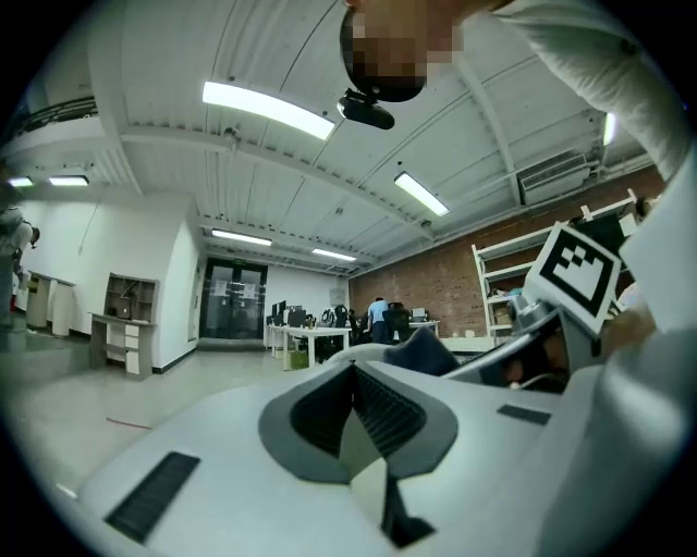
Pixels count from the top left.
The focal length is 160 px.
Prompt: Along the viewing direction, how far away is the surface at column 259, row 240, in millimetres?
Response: 3035 mm

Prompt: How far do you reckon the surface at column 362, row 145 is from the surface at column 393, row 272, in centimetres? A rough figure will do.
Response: 363 cm

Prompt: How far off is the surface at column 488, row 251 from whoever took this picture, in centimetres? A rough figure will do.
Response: 229 cm

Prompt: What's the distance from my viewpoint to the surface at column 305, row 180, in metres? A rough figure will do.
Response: 2.21 m

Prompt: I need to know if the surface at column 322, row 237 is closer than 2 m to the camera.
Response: Nope

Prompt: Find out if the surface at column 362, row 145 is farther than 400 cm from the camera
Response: Nope

